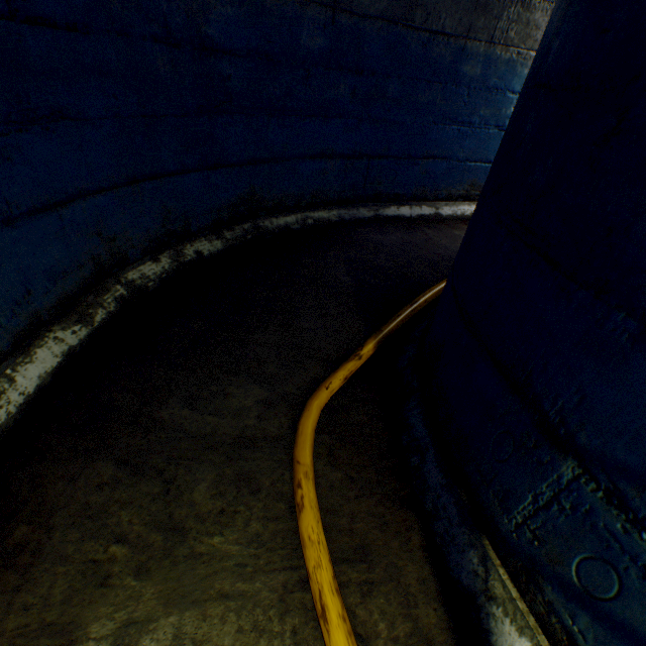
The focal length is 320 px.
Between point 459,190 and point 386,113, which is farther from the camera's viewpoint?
point 459,190

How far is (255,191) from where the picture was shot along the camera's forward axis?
2688 millimetres

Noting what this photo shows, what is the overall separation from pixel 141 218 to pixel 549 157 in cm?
204

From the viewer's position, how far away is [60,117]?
140 cm

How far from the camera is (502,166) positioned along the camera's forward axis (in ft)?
3.38

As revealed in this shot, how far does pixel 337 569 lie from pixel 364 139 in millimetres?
3237

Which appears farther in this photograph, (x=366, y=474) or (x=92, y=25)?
(x=92, y=25)

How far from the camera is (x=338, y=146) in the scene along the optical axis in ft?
9.68

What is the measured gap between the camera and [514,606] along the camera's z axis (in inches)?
34.0

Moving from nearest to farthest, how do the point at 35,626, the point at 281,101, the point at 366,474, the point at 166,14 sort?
the point at 35,626
the point at 366,474
the point at 166,14
the point at 281,101

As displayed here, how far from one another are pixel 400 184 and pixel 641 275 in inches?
128

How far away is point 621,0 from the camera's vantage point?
62cm

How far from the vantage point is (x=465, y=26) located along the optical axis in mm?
2803

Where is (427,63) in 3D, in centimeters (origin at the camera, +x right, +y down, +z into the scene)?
(93, -230, 286)

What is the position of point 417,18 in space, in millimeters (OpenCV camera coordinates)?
(768, -2477, 2629)

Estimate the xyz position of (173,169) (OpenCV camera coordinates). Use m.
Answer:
(-0.95, -0.98, 2.05)

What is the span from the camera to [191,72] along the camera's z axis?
1.91 metres

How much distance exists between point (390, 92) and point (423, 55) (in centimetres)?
39

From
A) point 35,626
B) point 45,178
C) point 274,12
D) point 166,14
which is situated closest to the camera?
point 35,626

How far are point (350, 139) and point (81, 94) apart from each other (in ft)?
6.98

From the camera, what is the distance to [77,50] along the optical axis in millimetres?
1395

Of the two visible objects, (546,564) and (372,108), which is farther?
(372,108)

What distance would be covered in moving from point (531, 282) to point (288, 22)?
8.21ft
